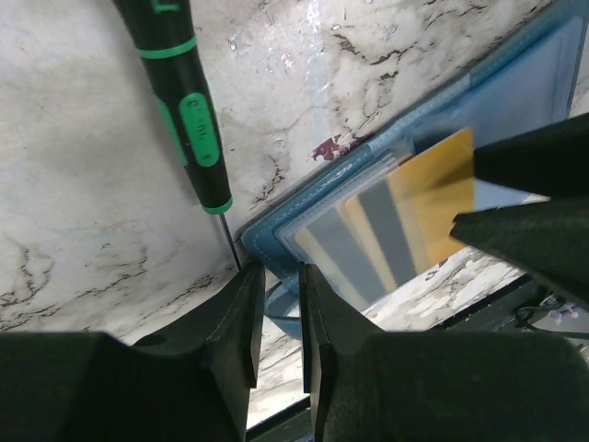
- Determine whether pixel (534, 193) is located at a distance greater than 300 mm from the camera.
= No
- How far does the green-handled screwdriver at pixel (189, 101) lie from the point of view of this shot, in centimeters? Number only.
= 8.3
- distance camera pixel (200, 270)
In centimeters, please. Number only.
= 13.8
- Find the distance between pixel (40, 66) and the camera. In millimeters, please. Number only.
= 78
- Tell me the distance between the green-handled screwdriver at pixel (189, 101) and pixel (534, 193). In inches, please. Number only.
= 5.5
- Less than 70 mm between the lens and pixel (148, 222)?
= No
